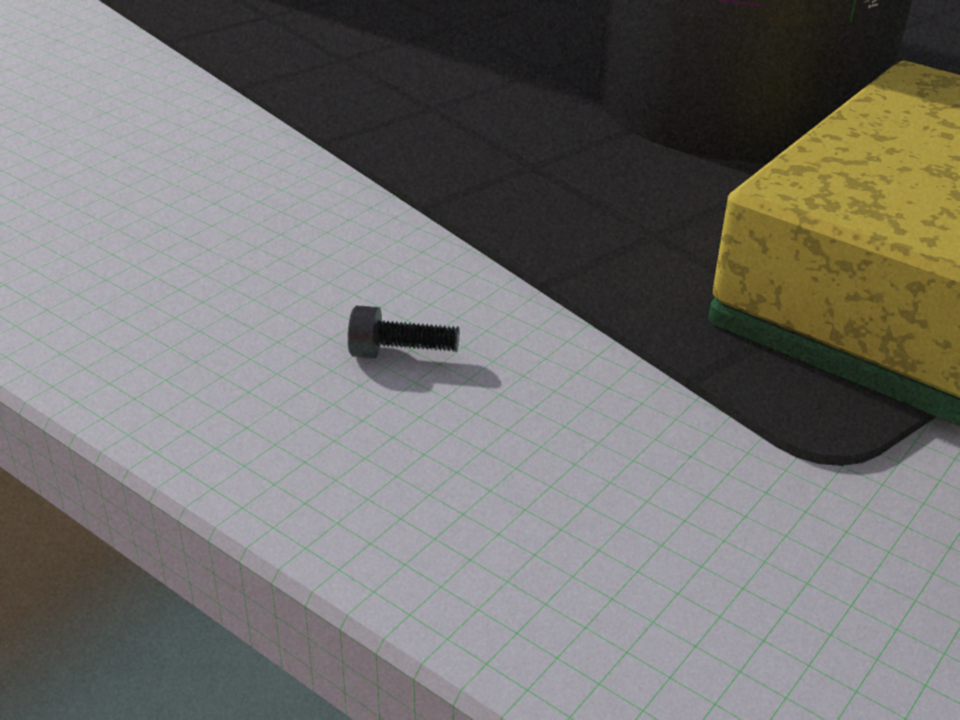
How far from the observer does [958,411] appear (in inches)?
9.52

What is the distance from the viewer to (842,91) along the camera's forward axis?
328mm

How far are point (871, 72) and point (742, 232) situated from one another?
107 mm

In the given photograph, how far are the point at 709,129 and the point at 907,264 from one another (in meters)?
0.11

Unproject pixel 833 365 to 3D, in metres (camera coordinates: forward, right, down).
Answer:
(0.255, 0.076, 0.001)

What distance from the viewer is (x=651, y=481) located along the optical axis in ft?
0.77

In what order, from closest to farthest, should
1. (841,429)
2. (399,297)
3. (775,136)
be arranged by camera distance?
(841,429) → (399,297) → (775,136)

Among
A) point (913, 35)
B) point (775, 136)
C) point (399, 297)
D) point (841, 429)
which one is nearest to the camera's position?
point (841, 429)

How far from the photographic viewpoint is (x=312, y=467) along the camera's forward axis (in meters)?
0.23

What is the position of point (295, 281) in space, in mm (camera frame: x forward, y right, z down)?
(288, -45, -19)

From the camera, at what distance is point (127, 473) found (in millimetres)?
233

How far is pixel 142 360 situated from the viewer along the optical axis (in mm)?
261

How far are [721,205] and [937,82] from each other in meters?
0.06

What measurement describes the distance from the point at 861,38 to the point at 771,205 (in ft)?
0.33

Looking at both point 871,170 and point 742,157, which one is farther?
point 742,157

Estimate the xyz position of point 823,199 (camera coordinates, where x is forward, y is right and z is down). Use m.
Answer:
(0.250, 0.072, -0.034)

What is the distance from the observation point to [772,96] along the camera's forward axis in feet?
1.06

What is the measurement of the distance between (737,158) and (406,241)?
0.10 metres

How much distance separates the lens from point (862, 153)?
267 millimetres

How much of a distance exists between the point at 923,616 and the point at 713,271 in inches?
4.27

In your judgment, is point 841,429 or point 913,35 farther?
point 913,35

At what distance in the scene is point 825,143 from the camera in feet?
0.89

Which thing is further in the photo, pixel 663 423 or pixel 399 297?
pixel 399 297
